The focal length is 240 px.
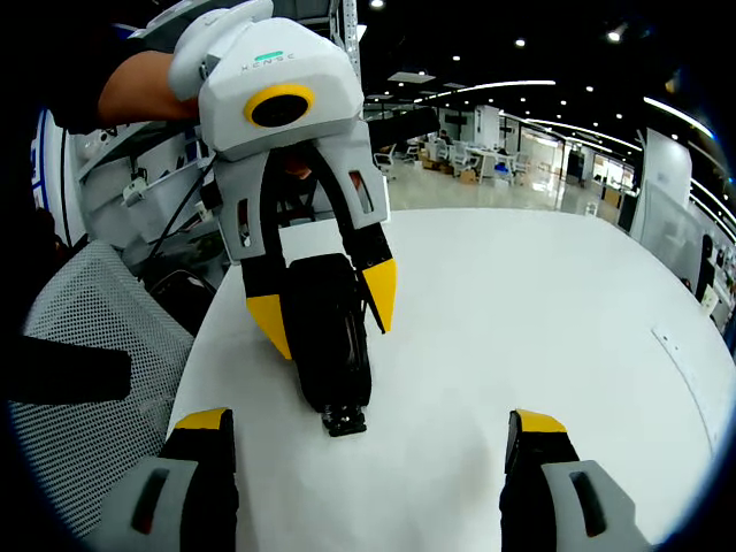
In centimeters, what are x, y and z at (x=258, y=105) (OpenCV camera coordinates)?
(-4.3, -7.1, 6.4)

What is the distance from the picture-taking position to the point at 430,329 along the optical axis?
0.698 feet

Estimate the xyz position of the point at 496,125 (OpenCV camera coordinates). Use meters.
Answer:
(2.745, -3.687, 3.927)

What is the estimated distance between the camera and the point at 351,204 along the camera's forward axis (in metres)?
0.13

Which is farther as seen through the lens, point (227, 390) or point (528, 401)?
point (227, 390)

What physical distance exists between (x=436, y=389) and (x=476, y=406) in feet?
0.11

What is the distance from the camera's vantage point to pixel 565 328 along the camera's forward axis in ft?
0.65

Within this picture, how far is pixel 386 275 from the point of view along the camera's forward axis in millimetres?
141

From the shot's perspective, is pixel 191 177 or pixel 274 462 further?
pixel 191 177

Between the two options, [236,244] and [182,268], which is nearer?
[236,244]

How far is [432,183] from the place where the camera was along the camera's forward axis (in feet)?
12.09

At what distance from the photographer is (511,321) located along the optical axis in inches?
8.38

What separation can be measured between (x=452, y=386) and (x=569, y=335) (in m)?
0.15

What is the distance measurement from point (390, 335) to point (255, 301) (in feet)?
0.40

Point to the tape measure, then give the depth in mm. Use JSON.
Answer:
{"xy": [330, 358], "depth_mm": 130}

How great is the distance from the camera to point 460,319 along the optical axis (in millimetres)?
221

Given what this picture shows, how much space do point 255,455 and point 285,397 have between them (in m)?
0.05

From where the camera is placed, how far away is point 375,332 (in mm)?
214
